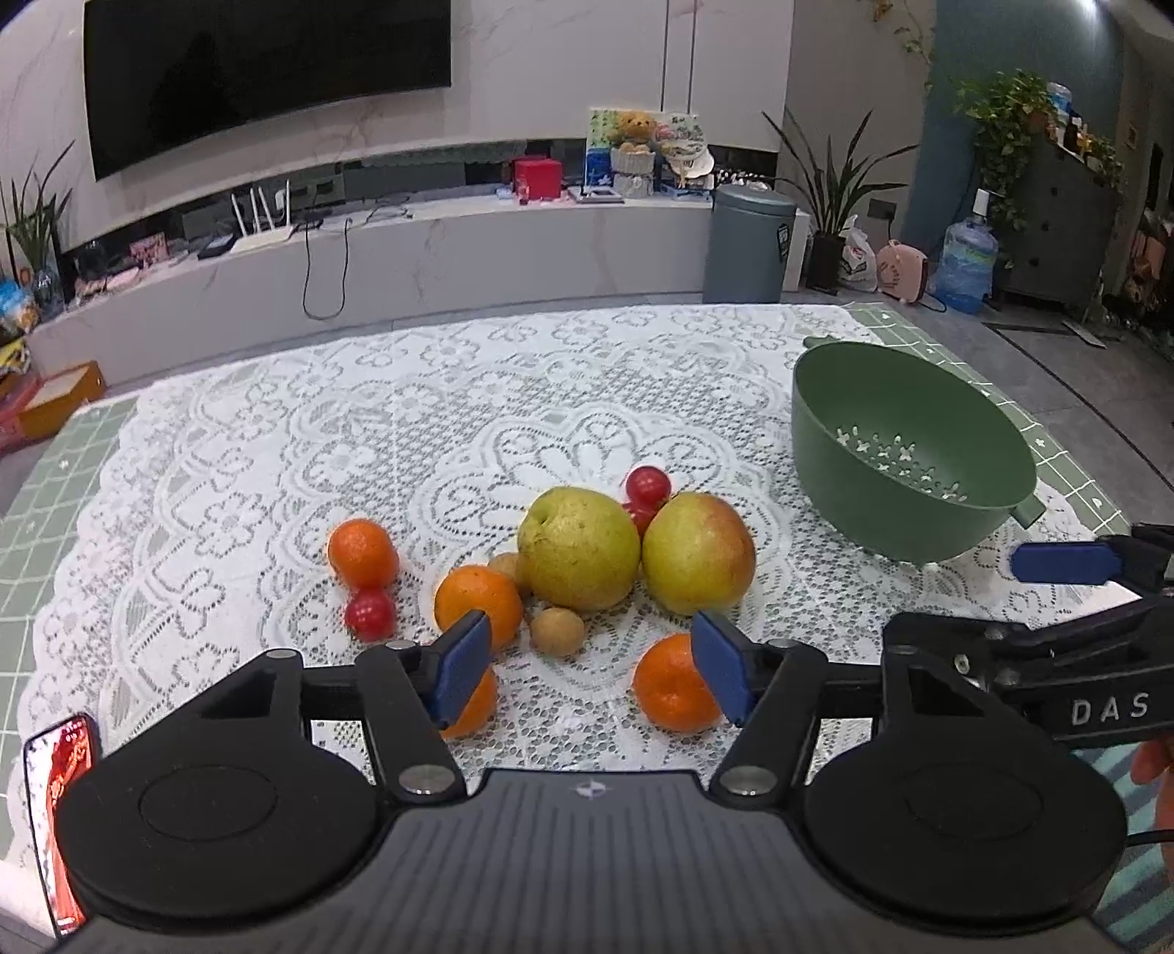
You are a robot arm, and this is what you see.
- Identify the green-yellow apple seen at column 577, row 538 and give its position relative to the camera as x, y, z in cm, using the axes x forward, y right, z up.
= (26.6, -0.6, -2.3)
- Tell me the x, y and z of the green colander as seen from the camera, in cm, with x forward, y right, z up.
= (41.8, 27.4, 2.7)
